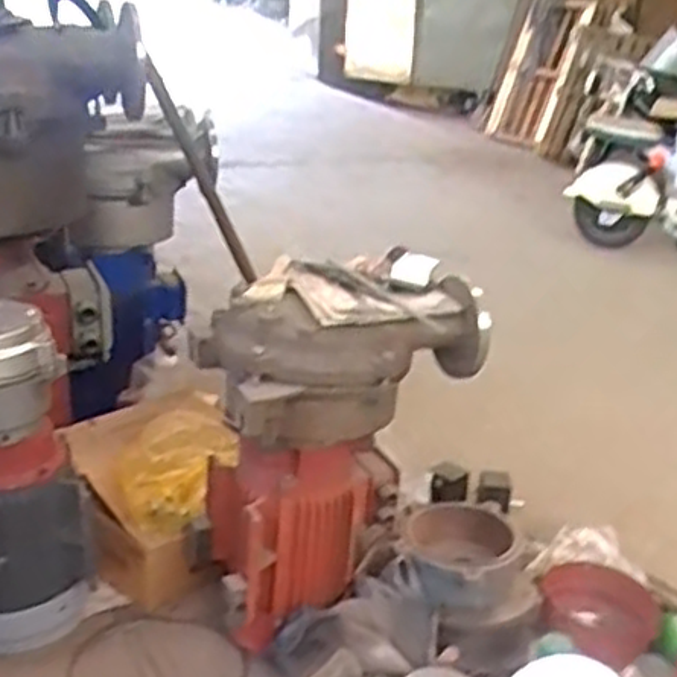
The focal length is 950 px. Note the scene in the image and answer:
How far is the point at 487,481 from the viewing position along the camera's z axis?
2070mm

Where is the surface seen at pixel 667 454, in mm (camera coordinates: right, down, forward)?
(839, 295, 2426)

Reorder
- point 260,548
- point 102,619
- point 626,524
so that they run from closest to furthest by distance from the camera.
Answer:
1. point 260,548
2. point 102,619
3. point 626,524

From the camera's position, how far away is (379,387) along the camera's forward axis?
54.30 inches

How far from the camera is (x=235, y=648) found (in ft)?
5.064

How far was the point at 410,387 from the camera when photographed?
2.523m

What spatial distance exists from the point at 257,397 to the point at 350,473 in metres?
0.252

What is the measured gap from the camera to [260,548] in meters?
1.474

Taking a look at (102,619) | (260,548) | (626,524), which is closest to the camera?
(260,548)

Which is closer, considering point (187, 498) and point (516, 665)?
point (516, 665)

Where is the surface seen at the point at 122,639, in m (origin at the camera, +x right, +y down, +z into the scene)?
(-0.359, 0.501, 1.586)

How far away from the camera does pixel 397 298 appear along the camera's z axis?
4.729 feet

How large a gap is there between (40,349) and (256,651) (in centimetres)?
58.2

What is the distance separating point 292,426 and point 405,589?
1.173ft

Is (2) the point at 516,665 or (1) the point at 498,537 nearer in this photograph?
(2) the point at 516,665

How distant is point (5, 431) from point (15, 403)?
2.22 inches

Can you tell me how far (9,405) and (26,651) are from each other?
0.431 metres

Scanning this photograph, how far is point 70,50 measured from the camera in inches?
58.11

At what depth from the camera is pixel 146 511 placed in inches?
64.70

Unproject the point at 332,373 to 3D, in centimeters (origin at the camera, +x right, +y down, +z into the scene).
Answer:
(-0.9, 5.0, 135.0)

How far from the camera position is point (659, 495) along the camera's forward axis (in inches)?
89.18

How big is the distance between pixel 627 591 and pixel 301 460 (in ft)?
2.121
